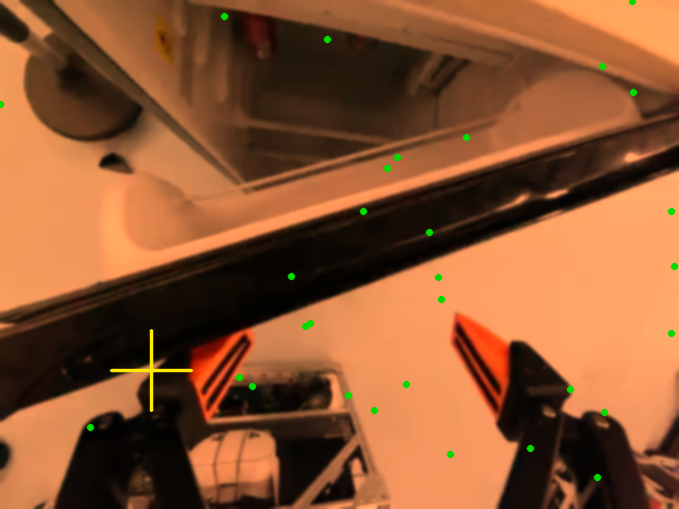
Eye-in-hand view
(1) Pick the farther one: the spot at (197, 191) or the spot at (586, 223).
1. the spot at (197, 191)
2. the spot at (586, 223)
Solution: 2
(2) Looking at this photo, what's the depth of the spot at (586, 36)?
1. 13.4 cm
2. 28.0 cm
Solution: 1
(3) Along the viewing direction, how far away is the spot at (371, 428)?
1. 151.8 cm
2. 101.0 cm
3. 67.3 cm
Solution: 2
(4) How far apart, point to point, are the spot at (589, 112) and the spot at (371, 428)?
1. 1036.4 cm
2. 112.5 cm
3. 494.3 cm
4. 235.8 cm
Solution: 2
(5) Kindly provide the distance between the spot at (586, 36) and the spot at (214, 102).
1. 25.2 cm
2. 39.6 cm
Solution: 2
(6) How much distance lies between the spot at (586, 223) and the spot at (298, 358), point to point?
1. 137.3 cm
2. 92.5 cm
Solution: 1
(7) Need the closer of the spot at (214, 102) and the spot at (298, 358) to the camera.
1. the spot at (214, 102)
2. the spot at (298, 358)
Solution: 1
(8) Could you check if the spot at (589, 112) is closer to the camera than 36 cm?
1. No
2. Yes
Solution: 2
